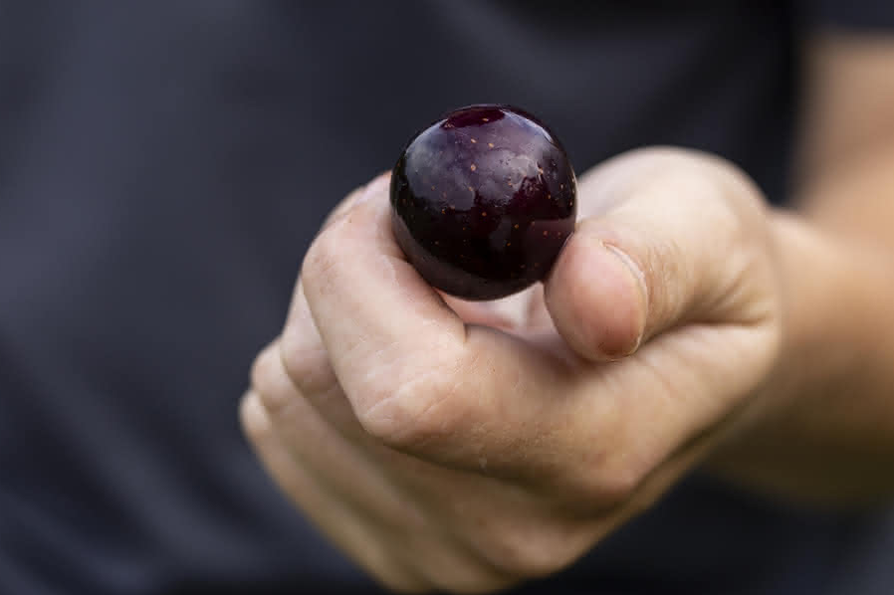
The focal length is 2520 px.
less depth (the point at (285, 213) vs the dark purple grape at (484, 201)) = the dark purple grape at (484, 201)
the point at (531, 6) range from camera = 593 millimeters
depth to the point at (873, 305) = 534 millimeters
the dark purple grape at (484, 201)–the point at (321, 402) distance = 50 millimeters
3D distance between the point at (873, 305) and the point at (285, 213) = 148 millimeters
